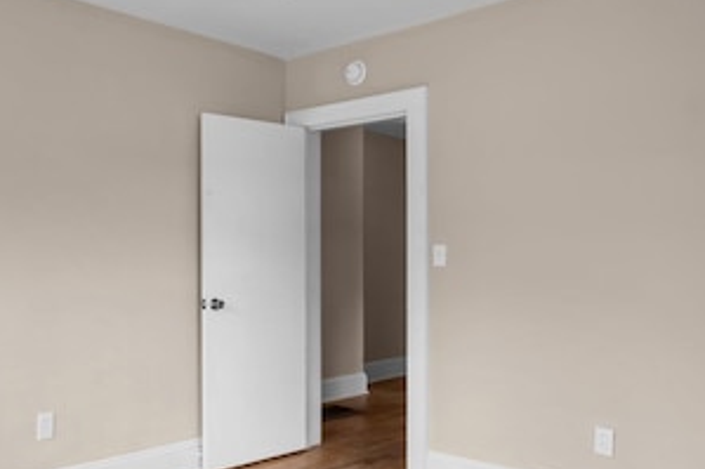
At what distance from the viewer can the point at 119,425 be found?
3472 mm

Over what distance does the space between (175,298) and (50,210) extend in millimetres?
902

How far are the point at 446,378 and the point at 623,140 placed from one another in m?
1.44

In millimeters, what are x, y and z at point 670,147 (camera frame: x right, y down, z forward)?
(1321, -364, 3266)

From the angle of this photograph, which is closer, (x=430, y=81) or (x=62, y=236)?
(x=62, y=236)

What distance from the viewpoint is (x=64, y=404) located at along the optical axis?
3.23m

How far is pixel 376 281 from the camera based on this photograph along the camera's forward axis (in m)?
7.13

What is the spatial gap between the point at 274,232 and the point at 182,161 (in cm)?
72

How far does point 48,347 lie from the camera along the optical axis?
3.18m

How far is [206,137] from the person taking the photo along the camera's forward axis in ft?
12.8

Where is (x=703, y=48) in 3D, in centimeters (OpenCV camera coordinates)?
(142, -76, 321)

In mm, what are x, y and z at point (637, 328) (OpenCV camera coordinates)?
(1220, 423, 3305)

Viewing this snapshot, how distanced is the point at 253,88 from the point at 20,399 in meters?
2.32

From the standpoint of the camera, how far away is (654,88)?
332cm

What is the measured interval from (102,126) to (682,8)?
2687 millimetres

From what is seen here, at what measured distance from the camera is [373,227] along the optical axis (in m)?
7.17

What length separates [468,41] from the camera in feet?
12.6

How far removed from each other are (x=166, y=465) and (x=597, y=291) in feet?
7.74

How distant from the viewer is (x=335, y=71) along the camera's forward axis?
4332 mm

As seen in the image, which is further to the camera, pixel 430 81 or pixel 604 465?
pixel 430 81
